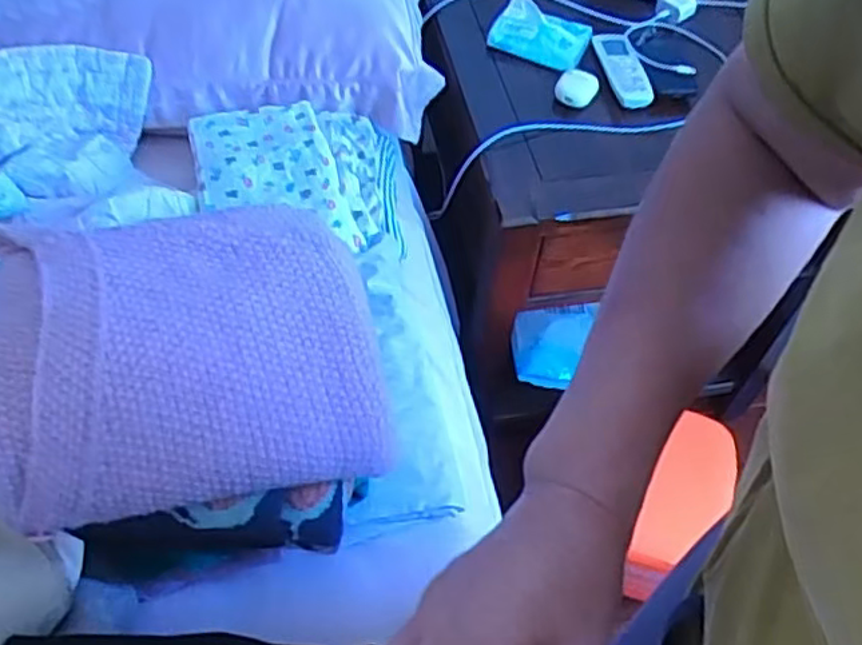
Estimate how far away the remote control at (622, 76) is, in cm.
108.2
